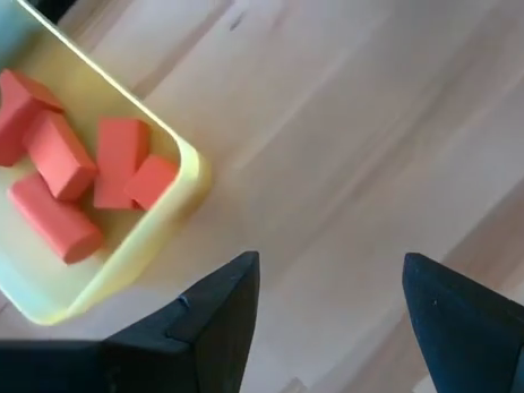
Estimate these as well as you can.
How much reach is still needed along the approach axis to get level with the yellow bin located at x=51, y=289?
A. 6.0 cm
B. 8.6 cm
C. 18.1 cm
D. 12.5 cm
D

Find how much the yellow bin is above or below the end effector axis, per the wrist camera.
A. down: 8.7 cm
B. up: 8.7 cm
A

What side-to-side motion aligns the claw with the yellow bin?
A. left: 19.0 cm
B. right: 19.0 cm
A

